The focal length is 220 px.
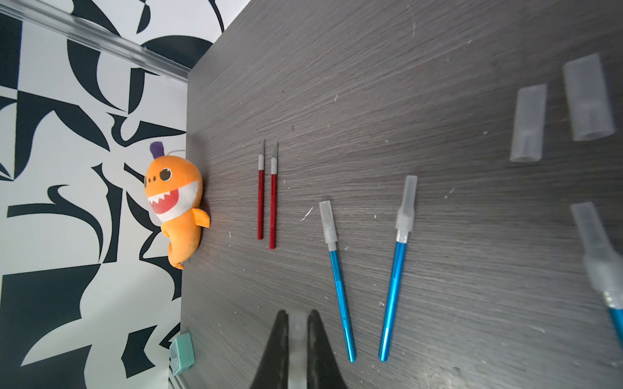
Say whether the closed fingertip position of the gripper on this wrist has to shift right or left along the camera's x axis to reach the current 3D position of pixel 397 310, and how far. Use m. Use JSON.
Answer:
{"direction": "right", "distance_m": 0.080}

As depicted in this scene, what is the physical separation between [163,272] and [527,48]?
0.744 m

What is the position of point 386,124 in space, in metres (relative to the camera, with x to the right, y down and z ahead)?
(0.077, -0.060, 0.195)

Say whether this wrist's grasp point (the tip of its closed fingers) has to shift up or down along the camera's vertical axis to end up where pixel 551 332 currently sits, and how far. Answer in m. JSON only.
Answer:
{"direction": "down", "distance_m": 0.021}

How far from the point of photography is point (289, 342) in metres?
0.080

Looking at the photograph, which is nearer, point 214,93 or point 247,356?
point 247,356

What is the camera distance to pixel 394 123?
0.191m

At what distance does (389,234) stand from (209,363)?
1.477 feet

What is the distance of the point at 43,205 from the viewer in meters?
0.448

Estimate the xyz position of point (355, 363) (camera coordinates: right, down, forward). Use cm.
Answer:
(5.2, 14.9, 20.6)

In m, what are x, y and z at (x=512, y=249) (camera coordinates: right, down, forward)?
(0.131, 0.031, 0.134)

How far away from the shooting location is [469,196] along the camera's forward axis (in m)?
0.151

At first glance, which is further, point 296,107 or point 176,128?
point 176,128

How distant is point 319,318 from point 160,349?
0.712 metres

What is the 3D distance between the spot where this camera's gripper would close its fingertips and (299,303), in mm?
181

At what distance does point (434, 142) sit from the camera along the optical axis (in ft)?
0.551

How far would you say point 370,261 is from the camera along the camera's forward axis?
200mm

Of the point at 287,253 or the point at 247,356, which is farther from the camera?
the point at 247,356

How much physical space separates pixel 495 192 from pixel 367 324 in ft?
0.469

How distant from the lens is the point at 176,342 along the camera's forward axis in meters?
0.488

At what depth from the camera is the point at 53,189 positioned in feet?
1.503

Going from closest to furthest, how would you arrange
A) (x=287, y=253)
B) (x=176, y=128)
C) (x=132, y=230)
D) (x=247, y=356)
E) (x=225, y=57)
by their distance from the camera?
(x=287, y=253)
(x=247, y=356)
(x=225, y=57)
(x=132, y=230)
(x=176, y=128)

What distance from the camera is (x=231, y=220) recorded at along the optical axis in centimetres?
39.3

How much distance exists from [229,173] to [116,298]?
1.398 feet

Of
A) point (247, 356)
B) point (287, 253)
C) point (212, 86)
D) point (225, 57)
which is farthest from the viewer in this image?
point (212, 86)

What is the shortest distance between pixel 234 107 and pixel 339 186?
0.284 meters

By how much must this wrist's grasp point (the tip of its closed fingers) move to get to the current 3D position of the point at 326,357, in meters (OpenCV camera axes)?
(0.008, -0.003, -0.027)
